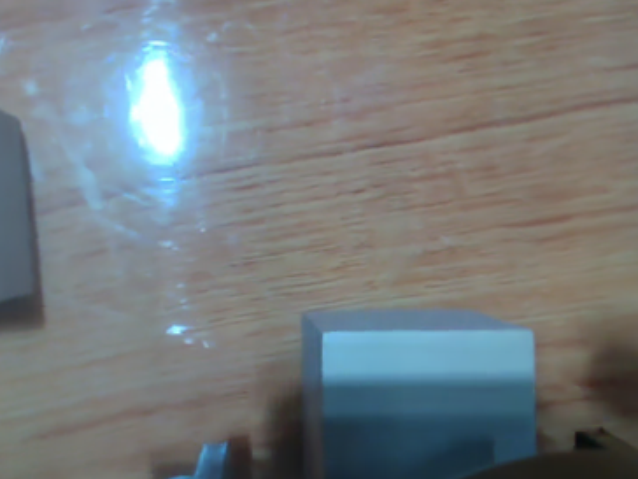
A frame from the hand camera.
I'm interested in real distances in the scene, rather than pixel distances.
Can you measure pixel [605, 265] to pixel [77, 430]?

Around 19.8 cm

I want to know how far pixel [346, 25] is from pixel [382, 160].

Around 4.9 cm

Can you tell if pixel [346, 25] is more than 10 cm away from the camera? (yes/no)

Yes

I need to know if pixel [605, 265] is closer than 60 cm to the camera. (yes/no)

Yes

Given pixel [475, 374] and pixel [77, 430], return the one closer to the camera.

Pixel [475, 374]

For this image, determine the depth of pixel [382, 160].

Around 28.6 cm

